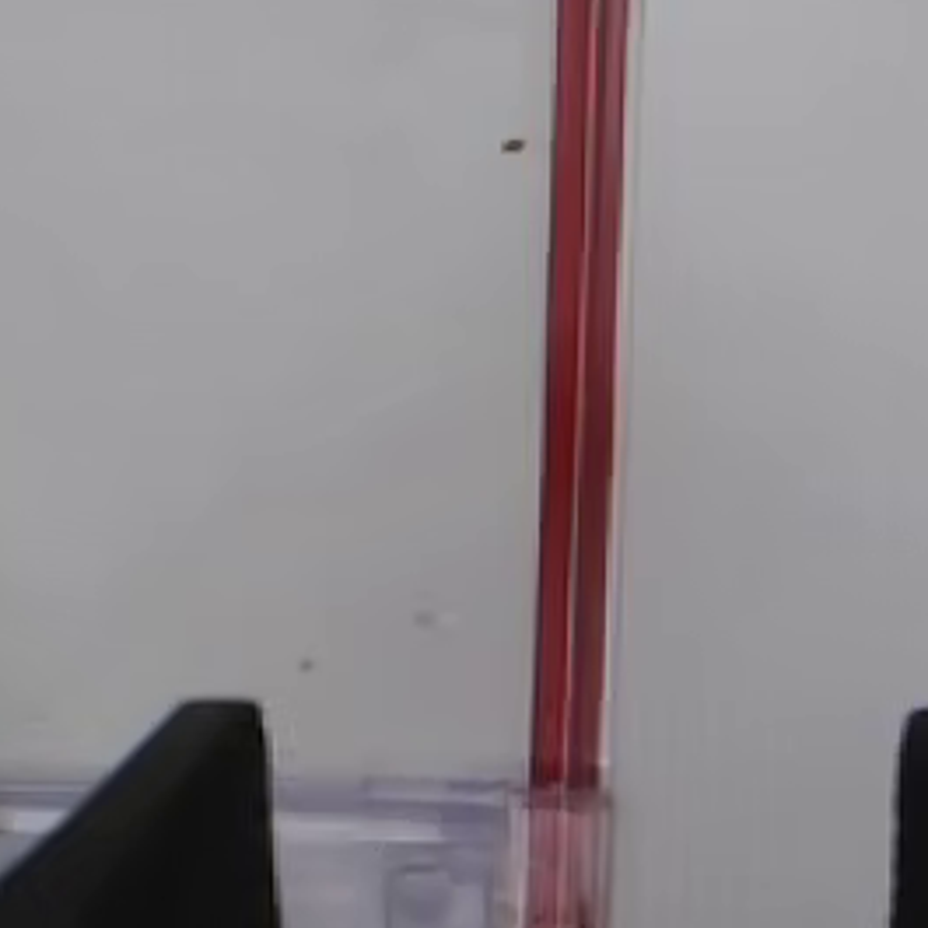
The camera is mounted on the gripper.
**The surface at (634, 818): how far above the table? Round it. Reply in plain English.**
The surface at (634, 818) is 0 centimeters above the table.

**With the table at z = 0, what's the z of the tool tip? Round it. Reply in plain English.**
The fingertips are 13 centimeters off the table.

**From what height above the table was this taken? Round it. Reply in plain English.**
The camera is 25 centimeters above the table.

